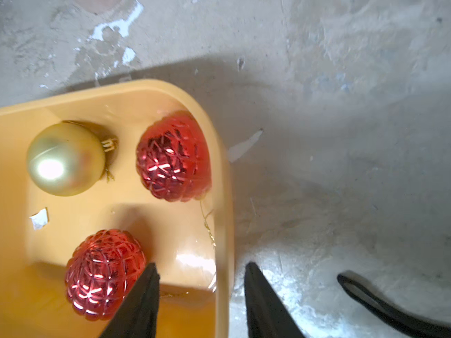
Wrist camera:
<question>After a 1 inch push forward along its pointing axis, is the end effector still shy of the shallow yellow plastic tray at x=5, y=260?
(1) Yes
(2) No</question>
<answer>1</answer>
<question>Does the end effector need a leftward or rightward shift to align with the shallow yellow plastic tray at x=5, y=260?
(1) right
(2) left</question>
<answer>2</answer>
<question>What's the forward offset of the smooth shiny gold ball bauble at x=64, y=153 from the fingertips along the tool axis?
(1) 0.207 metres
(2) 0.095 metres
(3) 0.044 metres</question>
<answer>2</answer>
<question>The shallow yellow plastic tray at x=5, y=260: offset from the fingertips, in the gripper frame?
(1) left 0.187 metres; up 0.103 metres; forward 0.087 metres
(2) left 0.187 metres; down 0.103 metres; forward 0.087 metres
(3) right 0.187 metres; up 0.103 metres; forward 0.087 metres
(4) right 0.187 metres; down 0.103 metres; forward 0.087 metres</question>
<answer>2</answer>
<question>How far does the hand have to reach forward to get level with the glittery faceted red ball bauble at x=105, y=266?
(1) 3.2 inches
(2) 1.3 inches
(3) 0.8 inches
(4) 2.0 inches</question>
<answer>4</answer>
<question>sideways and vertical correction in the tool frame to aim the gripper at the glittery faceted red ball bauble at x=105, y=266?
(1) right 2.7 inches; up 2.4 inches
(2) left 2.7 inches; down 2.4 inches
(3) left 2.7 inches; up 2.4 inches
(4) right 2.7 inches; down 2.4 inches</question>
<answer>2</answer>
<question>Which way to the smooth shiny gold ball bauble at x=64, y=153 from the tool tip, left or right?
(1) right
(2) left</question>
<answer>2</answer>
